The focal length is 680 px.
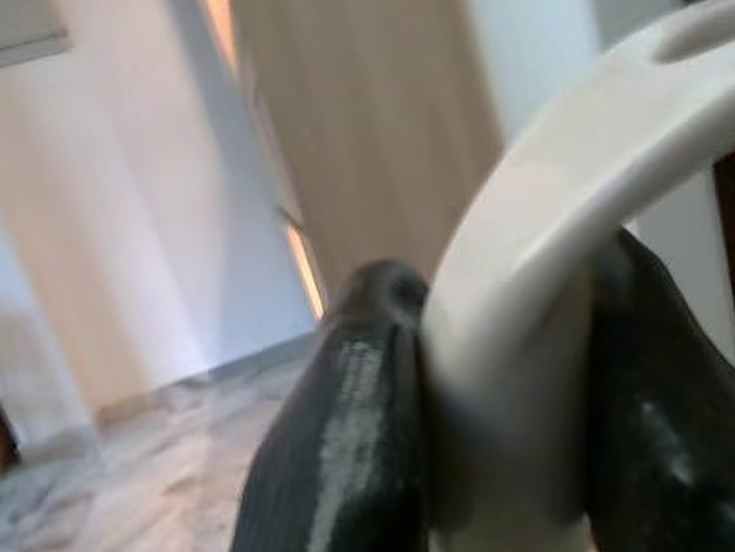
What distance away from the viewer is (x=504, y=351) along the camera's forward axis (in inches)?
2.52

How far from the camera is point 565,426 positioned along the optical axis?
2.68 inches

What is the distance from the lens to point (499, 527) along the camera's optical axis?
75mm

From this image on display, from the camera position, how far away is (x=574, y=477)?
7.2 cm

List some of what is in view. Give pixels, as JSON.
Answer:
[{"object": "curved dustpan handle", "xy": [622, 159]}]

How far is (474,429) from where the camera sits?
0.223ft

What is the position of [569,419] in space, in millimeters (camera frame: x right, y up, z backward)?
(21, -15, -68)

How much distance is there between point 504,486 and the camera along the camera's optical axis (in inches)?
2.80

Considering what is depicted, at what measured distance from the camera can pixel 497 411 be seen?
6.7 cm

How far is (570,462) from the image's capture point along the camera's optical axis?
71 millimetres

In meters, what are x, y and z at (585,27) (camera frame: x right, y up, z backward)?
(0.299, 0.341, -0.912)
